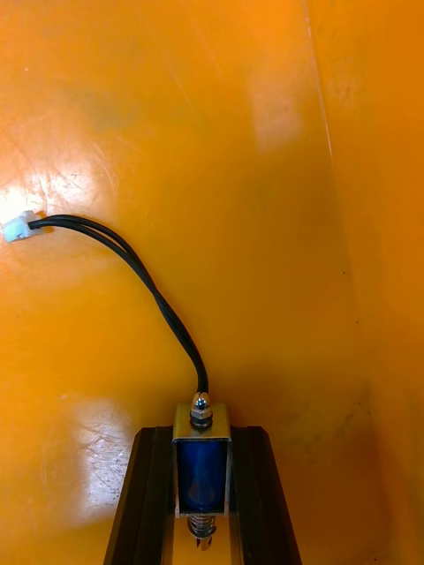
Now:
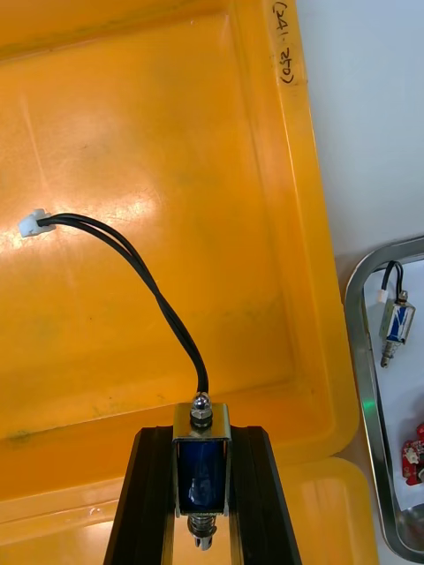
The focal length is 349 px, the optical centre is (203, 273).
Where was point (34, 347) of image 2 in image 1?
out of view
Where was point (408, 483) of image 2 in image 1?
out of view
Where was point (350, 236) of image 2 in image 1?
out of view
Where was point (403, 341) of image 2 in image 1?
out of view
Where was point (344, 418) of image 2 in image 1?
out of view
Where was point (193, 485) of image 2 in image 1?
moved
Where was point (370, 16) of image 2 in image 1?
out of view
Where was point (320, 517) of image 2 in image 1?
out of view
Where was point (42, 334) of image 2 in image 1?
out of view
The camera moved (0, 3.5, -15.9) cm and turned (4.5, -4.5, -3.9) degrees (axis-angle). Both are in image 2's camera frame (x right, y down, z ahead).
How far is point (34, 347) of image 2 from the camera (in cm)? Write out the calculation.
In image 1: out of view, so can't triangulate
Depth ≈ 26.5 cm
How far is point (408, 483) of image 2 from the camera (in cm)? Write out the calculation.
In image 1: out of view, so can't triangulate
Depth ≈ 28.7 cm
